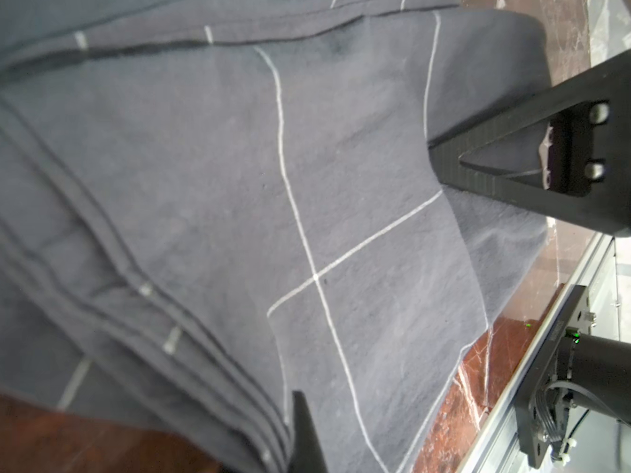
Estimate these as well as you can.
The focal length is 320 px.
Find the distance between point x=206, y=210 and the camera.

The depth of point x=206, y=210 is 83 millimetres.

What's the range from the camera to point x=104, y=180?

Judging by eye, point x=104, y=180 is 65 millimetres from the camera.

I'd like to know which is nearer the camera: point x=539, y=41 or point x=339, y=44.

Of point x=539, y=41 and point x=339, y=44, nearest the camera position is point x=339, y=44.

